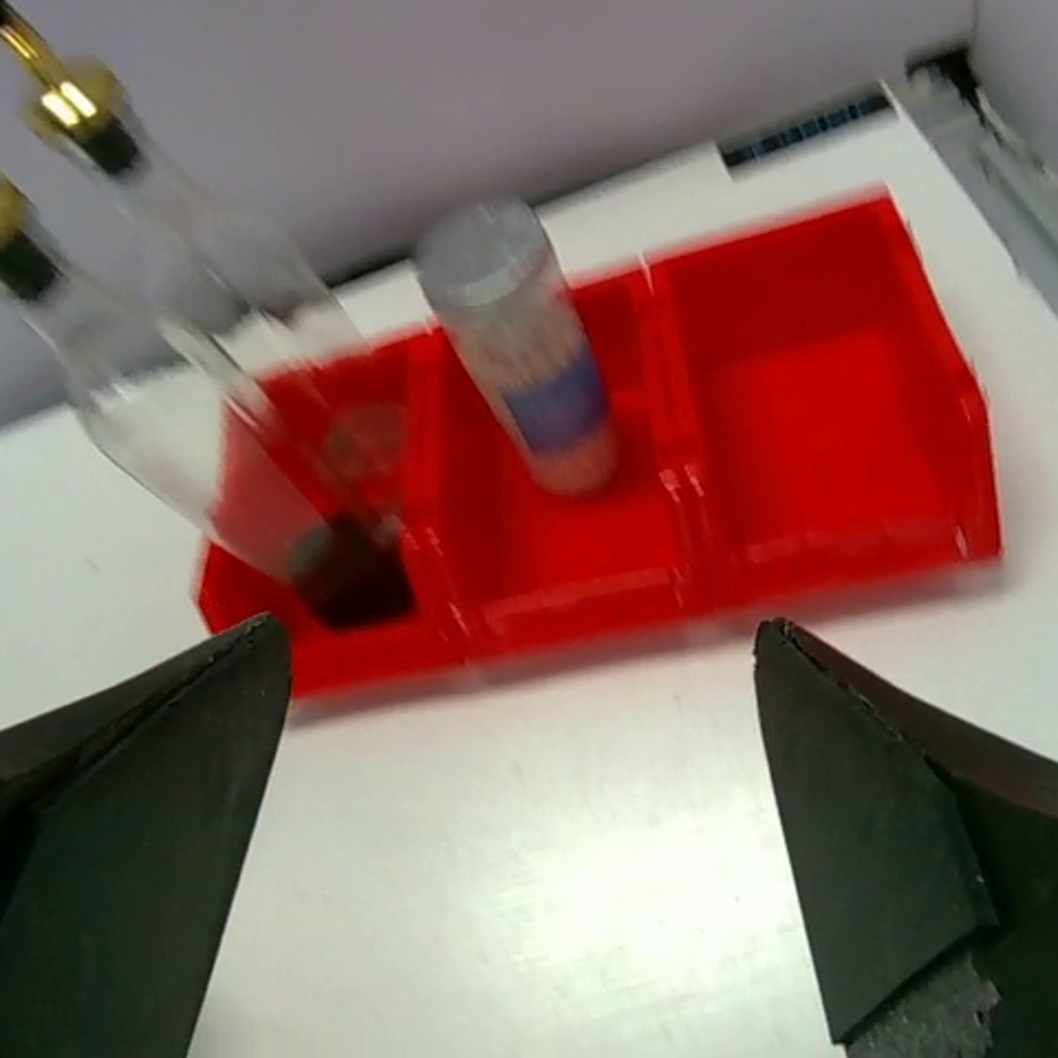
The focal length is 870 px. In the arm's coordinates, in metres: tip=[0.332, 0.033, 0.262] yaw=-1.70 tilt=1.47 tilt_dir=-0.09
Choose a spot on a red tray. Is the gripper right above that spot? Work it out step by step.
Red tray: pixel (801, 413)
Going straight down, the gripper lands at: (747, 904)
Offset right in the image ≈ 0.054 m
Offset up in the image ≈ 0.236 m
Image right, in the arm's axes = (cos(yaw), sin(yaw)) = (cos(-1.70), sin(-1.70)) = (-0.129, -0.992)
Image up, in the arm's axes = (-sin(yaw), cos(yaw)) = (0.992, -0.129)
Move = offset right * image right + offset up * image up = 0.054 * (-0.129, -0.992) + 0.236 * (0.992, -0.129) = (0.227, -0.084) m
New position = tip + move = (0.332, 0.033) + (0.227, -0.084) = (0.559, -0.051) m
Length of the move = sqrt(0.227^2 + (-0.084)^2) = 0.242 m
Lined up (within 0.02 m)? 0.242 >= 0.02, so no
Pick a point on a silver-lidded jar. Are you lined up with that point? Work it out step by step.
Silver-lidded jar: pixel (492, 276)
Going straight down, the gripper lands at: (747, 904)
Offset right in the image ≈ -0.056 m
Offset up in the image ≈ 0.217 m
Image right, in the arm's axes = (cos(yaw), sin(yaw)) = (cos(-1.70), sin(-1.70)) = (-0.129, -0.992)
Image up, in the arm's axes = (-sin(yaw), cos(yaw)) = (0.992, -0.129)
Move = offset right * image right + offset up * image up = -0.056 * (-0.129, -0.992) + 0.217 * (0.992, -0.129) = (0.222, 0.028) m
New position = tip + move = (0.332, 0.033) + (0.222, 0.028) = (0.554, 0.061) m
Length of the move = sqrt(0.222^2 + 0.028^2) = 0.224 m
Lined up (within 0.02 m)? 0.224 >= 0.02, so no
